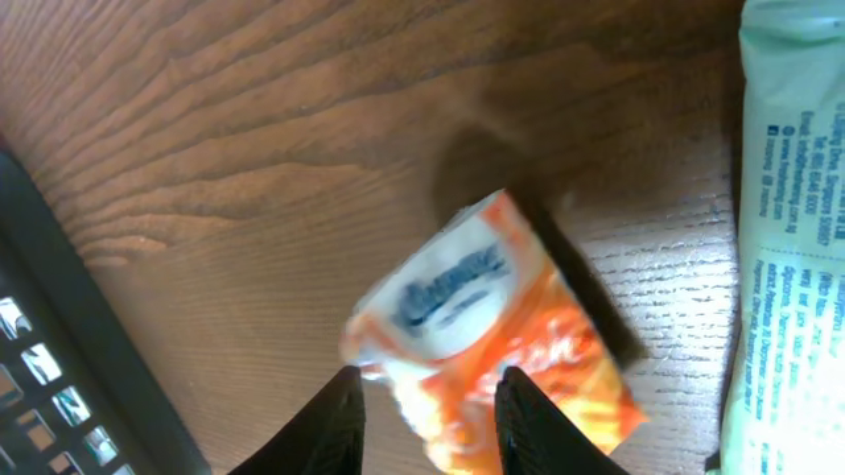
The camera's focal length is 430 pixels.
**Required end-effector translation to the pale green printed wrapper located at [792, 238] in cm? Digits only. Count left and up and forward as positive.**
[-6.5, 3.9, -0.4]

**The gripper should point straight at the blurred orange-and-white soft packet located at [491, 331]. How far must it move in each in-plane direction in cm? Digits only. Use signs: + is left and up.**
[-1.7, 0.3]

**Along the gripper's pointing direction, how far is the fingertip plane from the blurred orange-and-white soft packet located at [491, 331] in cm? Digits only.**
1.7

